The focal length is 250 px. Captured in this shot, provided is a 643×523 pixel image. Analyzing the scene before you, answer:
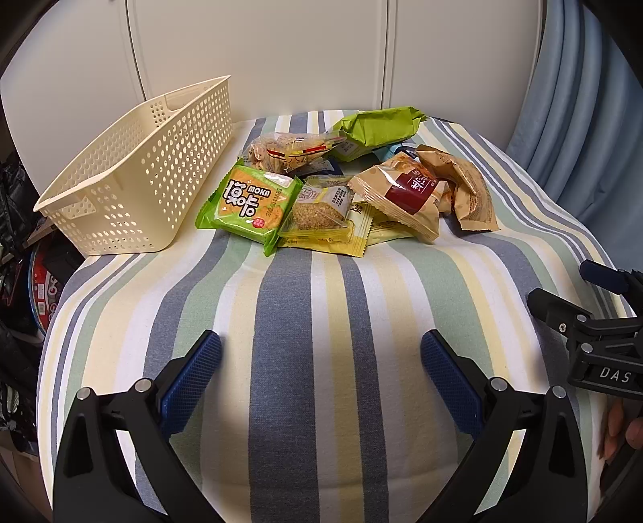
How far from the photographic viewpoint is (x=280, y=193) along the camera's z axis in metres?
0.143

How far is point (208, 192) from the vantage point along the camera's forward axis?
21.1 cm

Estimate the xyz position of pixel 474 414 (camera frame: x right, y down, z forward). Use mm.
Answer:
(45, 43, 51)

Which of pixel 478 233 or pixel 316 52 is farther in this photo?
pixel 316 52

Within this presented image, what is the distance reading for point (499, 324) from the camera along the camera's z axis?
83 millimetres

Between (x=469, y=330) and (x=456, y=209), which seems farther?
(x=456, y=209)

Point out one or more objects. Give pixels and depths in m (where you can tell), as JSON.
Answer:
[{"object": "snack packs", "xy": [334, 189]}, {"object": "basket", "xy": [133, 189], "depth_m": 0.116}, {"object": "worktop", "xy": [306, 322]}]

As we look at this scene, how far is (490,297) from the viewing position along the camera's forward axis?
91 mm

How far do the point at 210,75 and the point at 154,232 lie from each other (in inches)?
12.69

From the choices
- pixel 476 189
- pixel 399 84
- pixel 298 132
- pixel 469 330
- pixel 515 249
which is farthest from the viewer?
pixel 399 84

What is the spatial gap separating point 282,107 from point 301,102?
1.33 inches

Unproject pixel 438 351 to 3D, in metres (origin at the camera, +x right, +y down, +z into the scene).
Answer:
(0.043, 0.031, 0.078)

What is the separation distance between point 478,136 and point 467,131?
21 millimetres

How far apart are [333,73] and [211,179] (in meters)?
0.293

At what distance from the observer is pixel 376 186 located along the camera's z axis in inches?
5.16

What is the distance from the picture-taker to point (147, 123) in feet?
0.956

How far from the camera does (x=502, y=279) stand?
96 millimetres

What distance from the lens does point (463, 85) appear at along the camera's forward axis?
34.7cm
